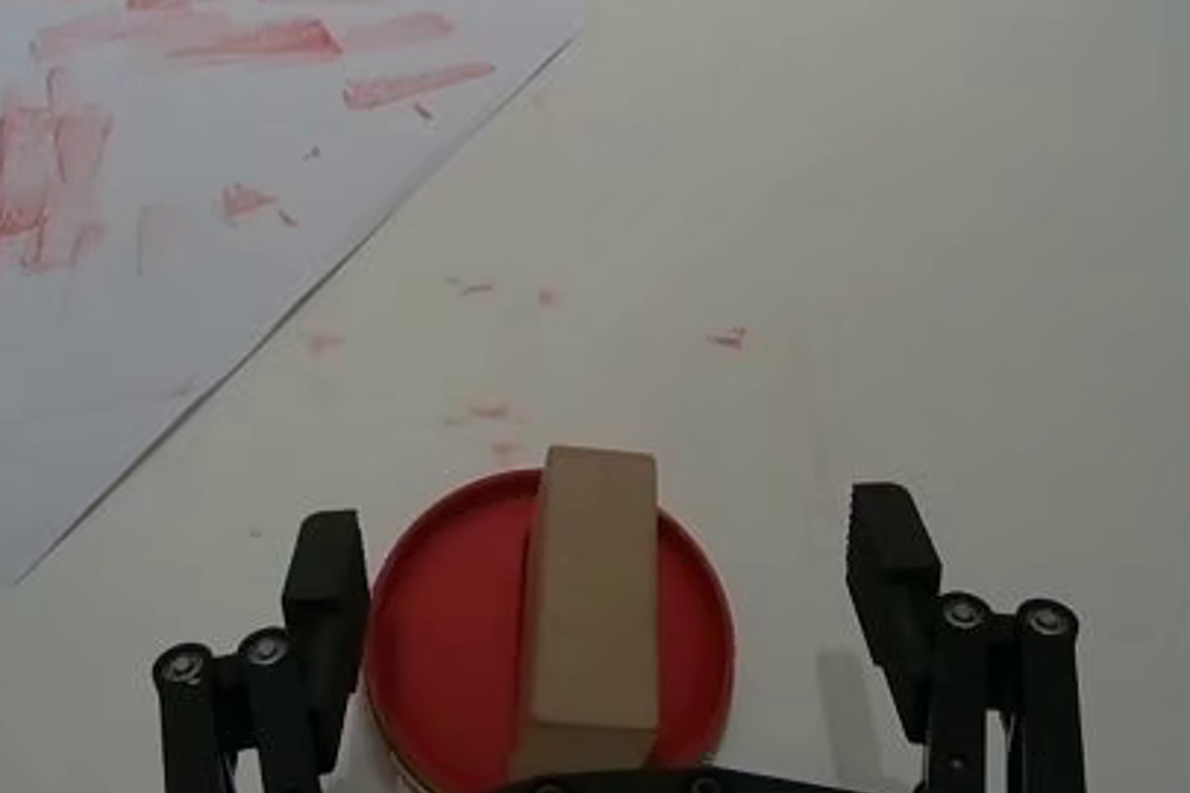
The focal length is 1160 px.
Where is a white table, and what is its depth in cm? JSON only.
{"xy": [1021, 207], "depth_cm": 30.3}
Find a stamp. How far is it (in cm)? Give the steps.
Pixel: (595, 615)
Edge pixels: (531, 611), (657, 622)
Size in the image = sqrt((657 - 531)^2 + (622 - 611)^2) = 126 px
Actual size: about 1.8 cm
Distance = focal length * actual size / size in the image = 1160 * 1.8 / 126 = 16.6 cm
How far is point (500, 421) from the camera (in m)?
0.237
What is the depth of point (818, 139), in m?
0.312
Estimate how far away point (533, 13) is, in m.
0.335
